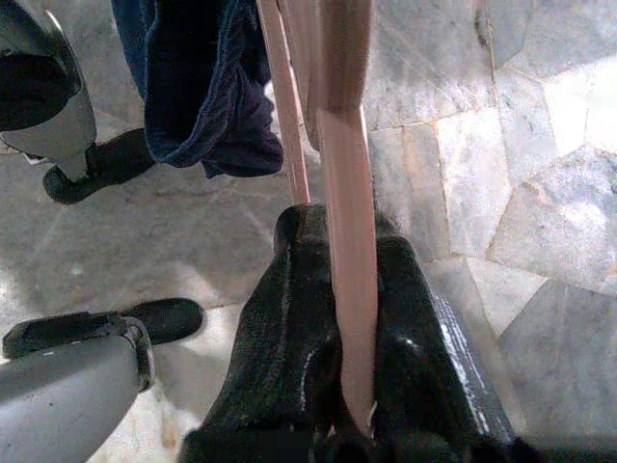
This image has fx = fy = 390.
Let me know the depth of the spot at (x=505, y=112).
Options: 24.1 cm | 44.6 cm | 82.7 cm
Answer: 82.7 cm
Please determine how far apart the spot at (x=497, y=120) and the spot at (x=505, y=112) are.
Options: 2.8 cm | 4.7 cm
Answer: 2.8 cm
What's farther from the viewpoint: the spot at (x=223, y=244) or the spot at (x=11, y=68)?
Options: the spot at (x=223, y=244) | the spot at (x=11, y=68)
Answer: the spot at (x=223, y=244)
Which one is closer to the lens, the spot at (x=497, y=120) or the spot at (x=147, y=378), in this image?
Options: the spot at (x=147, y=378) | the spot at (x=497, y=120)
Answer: the spot at (x=147, y=378)
